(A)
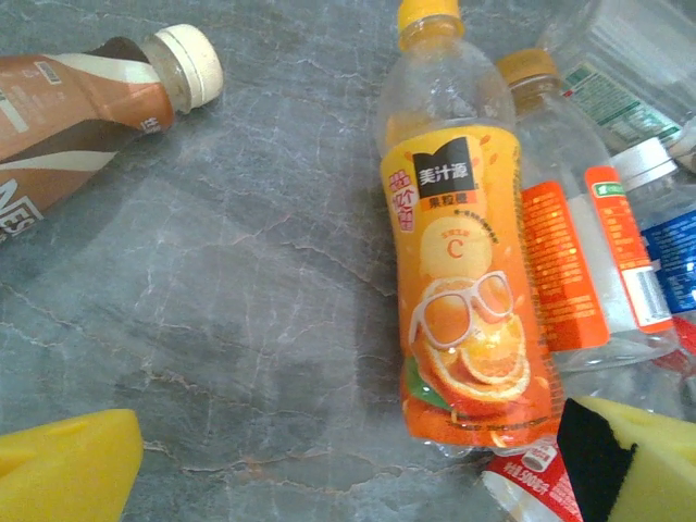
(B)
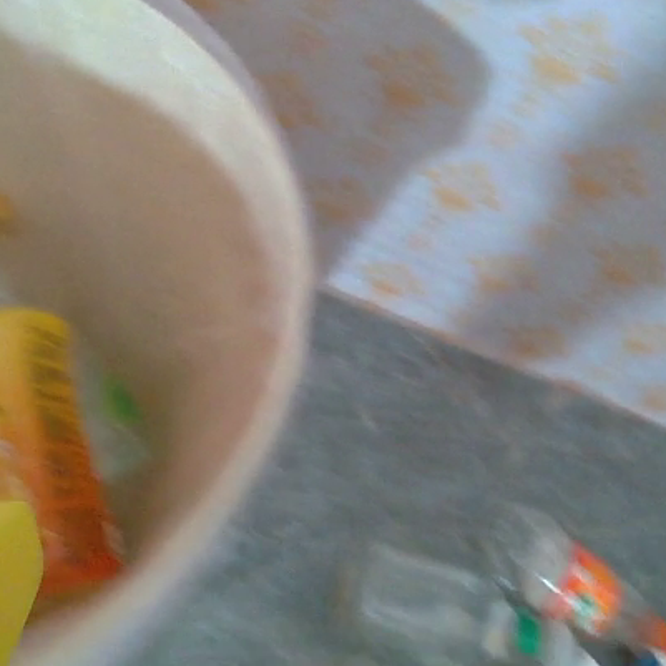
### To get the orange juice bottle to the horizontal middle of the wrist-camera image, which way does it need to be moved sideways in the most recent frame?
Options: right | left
right

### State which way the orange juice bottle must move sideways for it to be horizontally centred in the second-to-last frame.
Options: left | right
left

